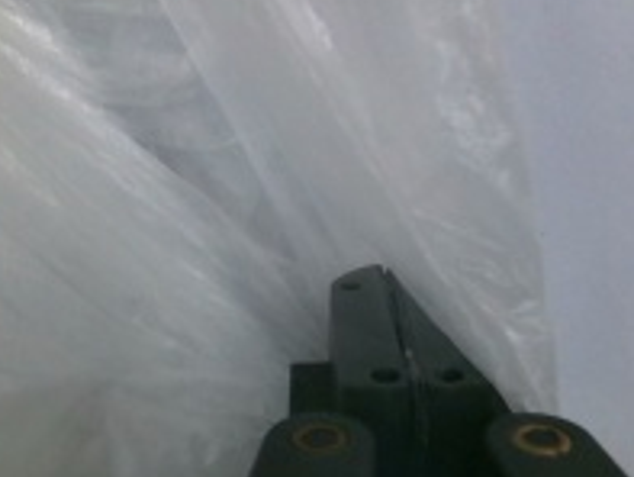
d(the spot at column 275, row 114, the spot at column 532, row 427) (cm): 9
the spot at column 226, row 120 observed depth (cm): 14
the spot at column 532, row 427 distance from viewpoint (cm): 7
